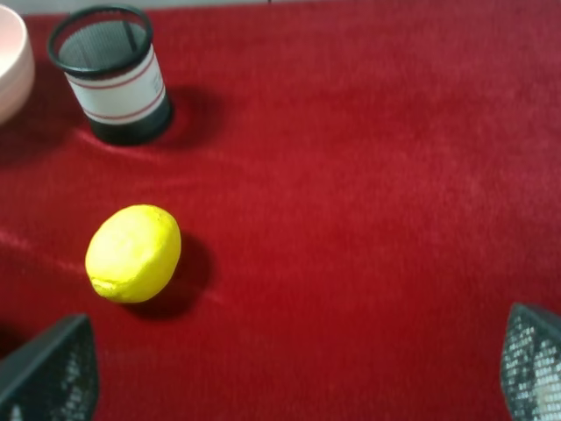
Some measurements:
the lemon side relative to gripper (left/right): Left
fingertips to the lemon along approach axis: 24.0 cm
